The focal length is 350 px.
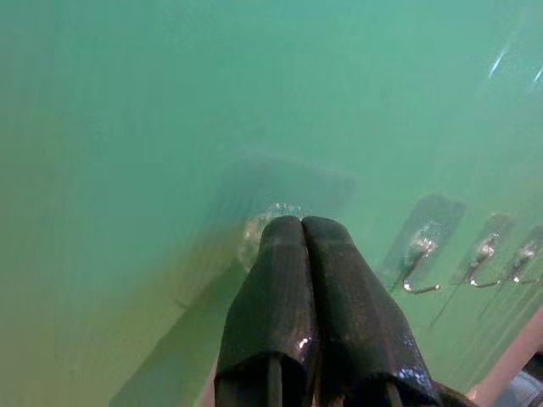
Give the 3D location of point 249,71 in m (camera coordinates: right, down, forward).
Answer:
(-0.006, -0.033, 0.086)

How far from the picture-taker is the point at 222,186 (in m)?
0.096

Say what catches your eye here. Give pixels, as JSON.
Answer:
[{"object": "clear hook mount", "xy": [253, 231]}]

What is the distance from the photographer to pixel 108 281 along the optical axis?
3.67 inches

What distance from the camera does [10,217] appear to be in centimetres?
7.7

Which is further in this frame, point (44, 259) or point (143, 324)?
point (143, 324)

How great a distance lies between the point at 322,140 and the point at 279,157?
1.5cm

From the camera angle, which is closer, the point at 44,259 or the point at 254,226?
the point at 44,259

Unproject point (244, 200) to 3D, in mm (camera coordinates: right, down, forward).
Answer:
(-9, -1, 102)

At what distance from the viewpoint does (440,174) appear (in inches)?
5.65

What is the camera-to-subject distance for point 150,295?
3.96 inches

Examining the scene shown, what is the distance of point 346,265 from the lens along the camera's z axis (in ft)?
0.226

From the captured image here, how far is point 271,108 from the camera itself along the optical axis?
3.66 inches

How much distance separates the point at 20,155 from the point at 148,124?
0.027m

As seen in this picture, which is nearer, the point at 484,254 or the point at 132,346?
the point at 132,346

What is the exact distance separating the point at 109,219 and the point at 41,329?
3.7cm

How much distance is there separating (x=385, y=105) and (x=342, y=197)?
0.033 meters

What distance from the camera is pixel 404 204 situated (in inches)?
5.51
